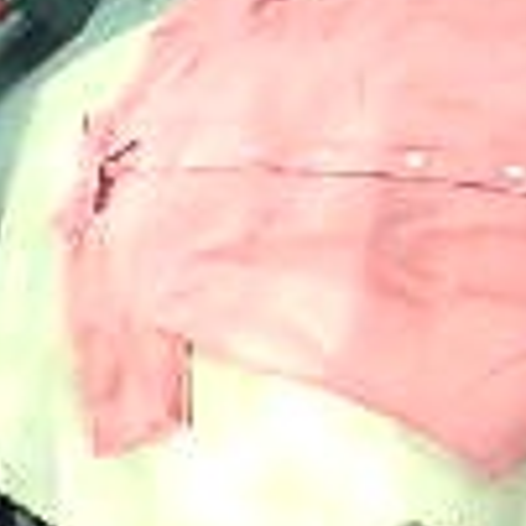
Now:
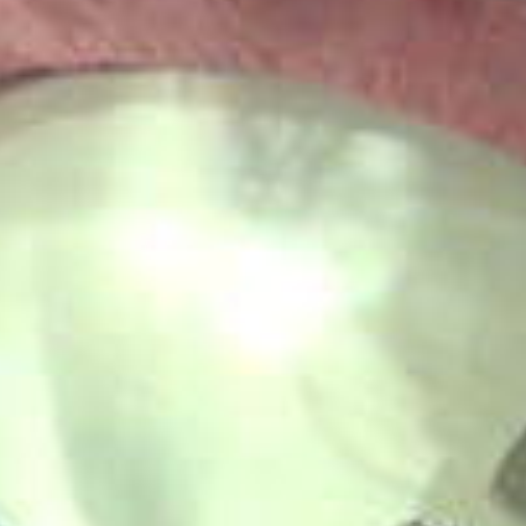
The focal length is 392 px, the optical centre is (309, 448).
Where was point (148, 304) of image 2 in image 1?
[360, 503]
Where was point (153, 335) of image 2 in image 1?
[361, 512]
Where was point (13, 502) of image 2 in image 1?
out of view
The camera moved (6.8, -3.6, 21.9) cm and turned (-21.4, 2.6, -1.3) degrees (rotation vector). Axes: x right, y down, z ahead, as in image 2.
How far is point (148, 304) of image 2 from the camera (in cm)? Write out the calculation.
Same point in image 1: (360, 503)
Lens distortion: too large to triangulate
Estimated depth ≈ 9.1 cm
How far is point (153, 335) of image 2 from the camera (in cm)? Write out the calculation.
Same point in image 1: (361, 512)
Lens distortion: too large to triangulate
Estimated depth ≈ 9.4 cm
